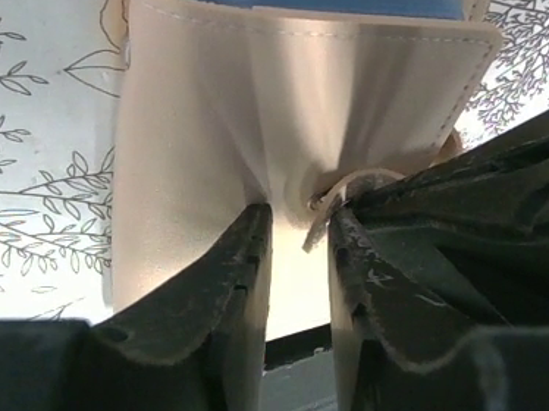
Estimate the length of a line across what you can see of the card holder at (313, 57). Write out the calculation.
True size ≈ 7.2 cm
Opposite edges: (117, 137), (438, 152)
Size in the image = √((438 − 117)² + (152 − 137)²) = 321 px
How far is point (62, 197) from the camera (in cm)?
13.9
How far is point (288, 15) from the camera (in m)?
0.109
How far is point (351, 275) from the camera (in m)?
0.098
